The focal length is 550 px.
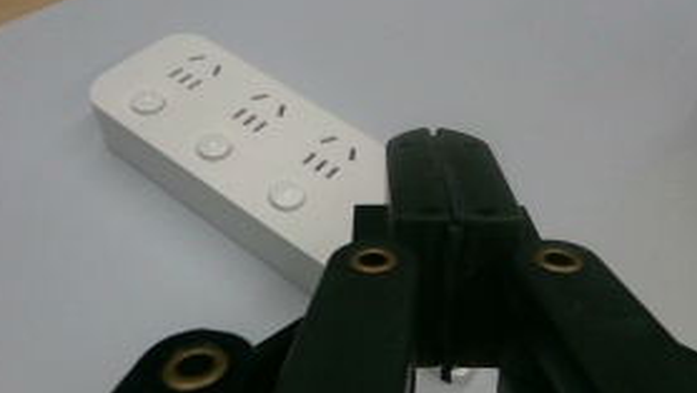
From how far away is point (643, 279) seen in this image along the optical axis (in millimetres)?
252

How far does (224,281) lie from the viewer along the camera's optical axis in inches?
9.61

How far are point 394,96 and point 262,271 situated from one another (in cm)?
13.4

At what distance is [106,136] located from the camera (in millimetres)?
277

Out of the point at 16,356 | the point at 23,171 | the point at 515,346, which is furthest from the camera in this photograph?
the point at 23,171

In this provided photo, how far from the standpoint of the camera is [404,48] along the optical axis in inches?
13.58

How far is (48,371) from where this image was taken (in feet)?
0.72

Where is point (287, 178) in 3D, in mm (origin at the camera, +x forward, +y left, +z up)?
(240, 26, 8)

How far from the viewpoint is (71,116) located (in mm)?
297

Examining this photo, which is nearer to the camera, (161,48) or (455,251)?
(455,251)

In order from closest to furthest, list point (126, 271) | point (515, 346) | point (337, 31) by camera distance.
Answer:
point (515, 346)
point (126, 271)
point (337, 31)

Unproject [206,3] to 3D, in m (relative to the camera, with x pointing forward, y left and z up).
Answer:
(0.361, 0.090, 0.125)

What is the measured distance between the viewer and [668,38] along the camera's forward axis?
1.207 feet

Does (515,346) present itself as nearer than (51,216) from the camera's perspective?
Yes

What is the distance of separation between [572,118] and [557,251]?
267 millimetres

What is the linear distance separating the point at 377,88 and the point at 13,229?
19.6 centimetres

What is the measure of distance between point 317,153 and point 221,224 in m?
0.05

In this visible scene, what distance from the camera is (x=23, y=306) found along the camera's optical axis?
9.21 inches

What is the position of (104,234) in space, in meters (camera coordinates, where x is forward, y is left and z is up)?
(0.256, 0.110, -0.017)

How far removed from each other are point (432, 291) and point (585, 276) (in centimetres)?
2.3

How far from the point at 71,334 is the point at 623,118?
31.0 centimetres

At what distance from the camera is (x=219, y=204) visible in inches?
9.47
